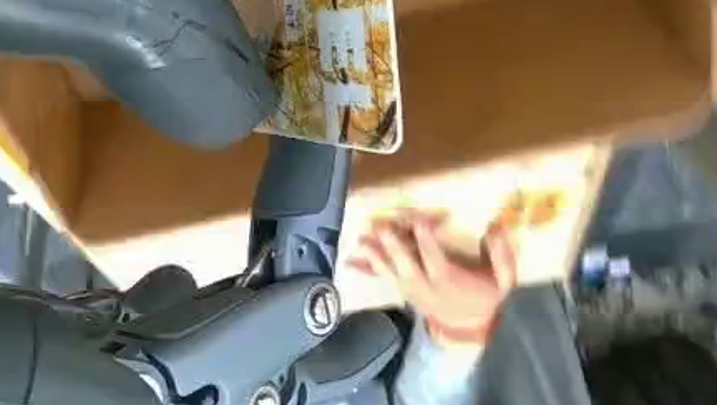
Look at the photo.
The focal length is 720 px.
The picture puts pixel (591,188) at a depth of 519 mm.
In camera coordinates, pixel (633,206) has a depth of 536 mm.
Between pixel (633,206) and pixel (663,281), the distance is 379 mm.
Of pixel (686,228) and pixel (663,337), the lower depth value goes to pixel (686,228).
In the real scene, pixel (663,337) and pixel (591,188) are separated by 383 mm, point to point.
